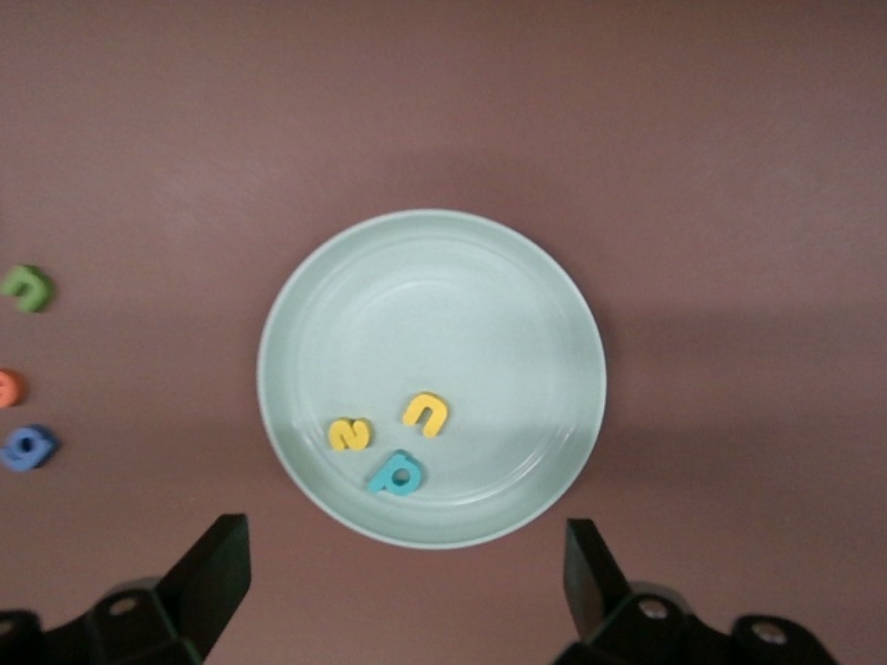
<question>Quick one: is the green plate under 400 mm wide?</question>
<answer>yes</answer>
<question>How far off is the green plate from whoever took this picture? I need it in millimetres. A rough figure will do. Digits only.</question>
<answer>320</answer>
